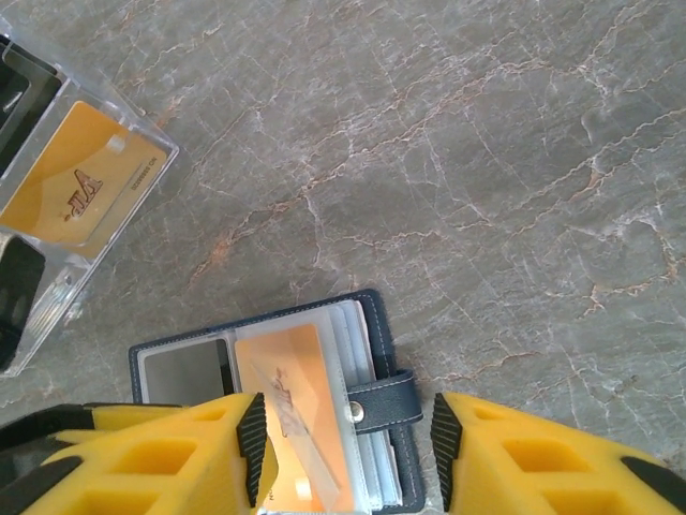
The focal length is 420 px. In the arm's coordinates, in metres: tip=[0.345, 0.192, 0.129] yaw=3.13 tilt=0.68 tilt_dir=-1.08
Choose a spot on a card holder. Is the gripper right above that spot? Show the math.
Card holder: at (193, 373)
Going straight down, the gripper lands at: (434, 357)
Offset right in the image ≈ -0.131 m
Offset up in the image ≈ -0.014 m
Image right, in the arm's axes = (cos(yaw), sin(yaw)) = (cos(3.13), sin(3.13)) = (-1.000, 0.012)
Image up, in the arm's axes = (-sin(yaw), cos(yaw)) = (-0.012, -1.000)
Move = offset right * image right + offset up * image up = -0.131 * (-1.000, 0.012) + (-0.014) * (-0.012, -1.000) = (0.131, 0.012) m
Target = tip + move = (0.345, 0.192) + (0.131, 0.012) = (0.476, 0.204) m
Length of the move = sqrt(0.131^2 + 0.012^2) = 0.132 m
Lined up (within 0.02 m)? 0.132 >= 0.02, so no
